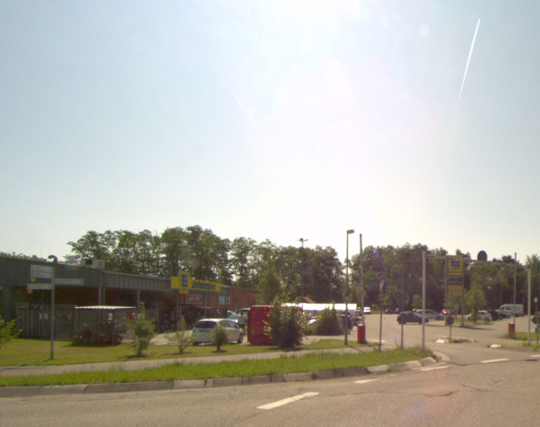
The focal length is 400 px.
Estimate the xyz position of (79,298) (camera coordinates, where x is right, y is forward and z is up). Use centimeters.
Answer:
(-1459, 3751, -726)

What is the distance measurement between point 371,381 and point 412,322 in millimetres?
40584

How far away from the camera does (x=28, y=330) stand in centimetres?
3151

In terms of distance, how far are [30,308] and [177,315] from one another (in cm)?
1110

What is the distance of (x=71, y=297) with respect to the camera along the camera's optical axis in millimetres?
36650

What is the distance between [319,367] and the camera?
1059 cm

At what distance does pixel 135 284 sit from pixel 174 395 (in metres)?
26.8

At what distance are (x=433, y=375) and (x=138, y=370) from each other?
9176mm

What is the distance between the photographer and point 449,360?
12595mm

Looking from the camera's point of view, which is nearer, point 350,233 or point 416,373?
point 416,373

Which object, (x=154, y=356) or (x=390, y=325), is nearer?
(x=154, y=356)

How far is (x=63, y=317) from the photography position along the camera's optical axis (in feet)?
117

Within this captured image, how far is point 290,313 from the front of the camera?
19462 mm

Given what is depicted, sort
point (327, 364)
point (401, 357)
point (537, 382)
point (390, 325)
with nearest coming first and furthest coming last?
point (537, 382)
point (327, 364)
point (401, 357)
point (390, 325)

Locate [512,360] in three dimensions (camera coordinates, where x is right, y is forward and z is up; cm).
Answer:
(847, 1184, -500)

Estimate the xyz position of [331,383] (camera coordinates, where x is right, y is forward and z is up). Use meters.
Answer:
(1.43, 9.22, -4.08)

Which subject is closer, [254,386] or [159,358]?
[254,386]

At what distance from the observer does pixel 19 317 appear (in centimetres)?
3182

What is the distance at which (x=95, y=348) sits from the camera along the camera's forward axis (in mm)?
22200

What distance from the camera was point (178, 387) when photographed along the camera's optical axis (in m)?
8.93

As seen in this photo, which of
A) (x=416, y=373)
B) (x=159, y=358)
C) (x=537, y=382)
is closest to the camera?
(x=537, y=382)

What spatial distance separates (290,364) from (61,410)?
6.20 m

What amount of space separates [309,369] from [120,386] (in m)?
4.28
